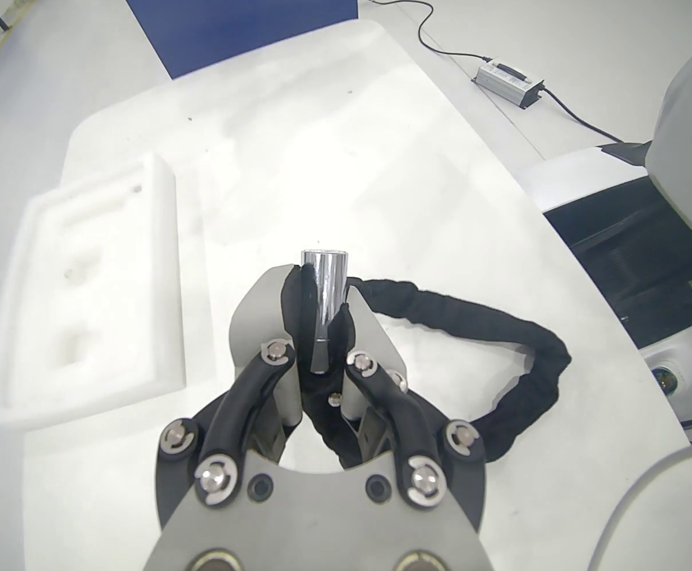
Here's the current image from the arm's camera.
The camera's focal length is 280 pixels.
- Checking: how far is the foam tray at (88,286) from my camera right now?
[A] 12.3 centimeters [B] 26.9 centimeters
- B
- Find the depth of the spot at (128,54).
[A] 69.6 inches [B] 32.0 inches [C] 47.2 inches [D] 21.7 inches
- A
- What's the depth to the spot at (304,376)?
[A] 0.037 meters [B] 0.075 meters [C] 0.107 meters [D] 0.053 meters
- C
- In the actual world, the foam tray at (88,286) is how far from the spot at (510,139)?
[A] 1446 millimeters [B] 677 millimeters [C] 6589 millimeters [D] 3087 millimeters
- A
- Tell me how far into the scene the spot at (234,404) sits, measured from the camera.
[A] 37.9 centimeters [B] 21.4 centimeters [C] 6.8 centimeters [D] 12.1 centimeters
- C
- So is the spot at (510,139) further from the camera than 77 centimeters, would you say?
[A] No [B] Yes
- B
